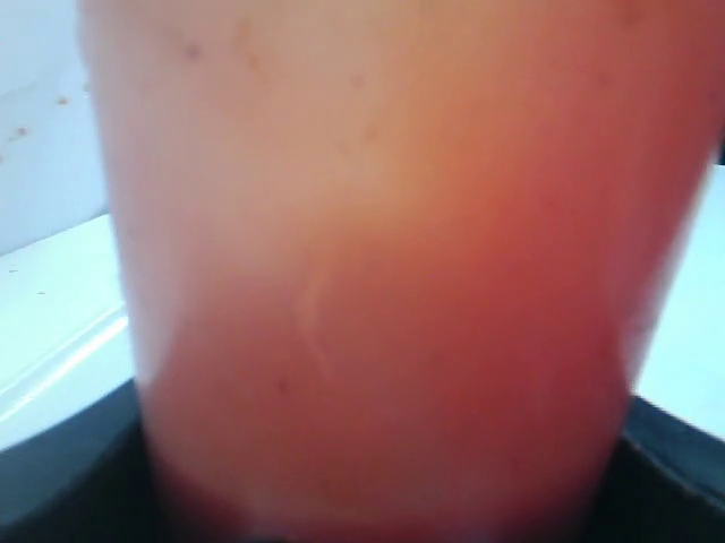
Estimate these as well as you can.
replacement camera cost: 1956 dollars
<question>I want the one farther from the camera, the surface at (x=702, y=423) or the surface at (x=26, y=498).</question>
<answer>The surface at (x=702, y=423)</answer>
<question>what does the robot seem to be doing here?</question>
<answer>holding or grabbing something</answer>
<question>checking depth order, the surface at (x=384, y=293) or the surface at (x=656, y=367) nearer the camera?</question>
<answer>The surface at (x=384, y=293)</answer>
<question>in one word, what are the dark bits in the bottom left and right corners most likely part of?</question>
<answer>gripper</answer>
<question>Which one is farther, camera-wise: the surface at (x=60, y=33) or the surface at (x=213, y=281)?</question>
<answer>The surface at (x=60, y=33)</answer>
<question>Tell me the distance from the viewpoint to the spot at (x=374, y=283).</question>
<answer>0.059 meters</answer>
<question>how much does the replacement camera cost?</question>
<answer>1956 dollars</answer>
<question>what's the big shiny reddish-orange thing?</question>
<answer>it's a smooth, rounded object that narrows toward the bottom, but it's too close and blurry to say exactly what it is.</answer>
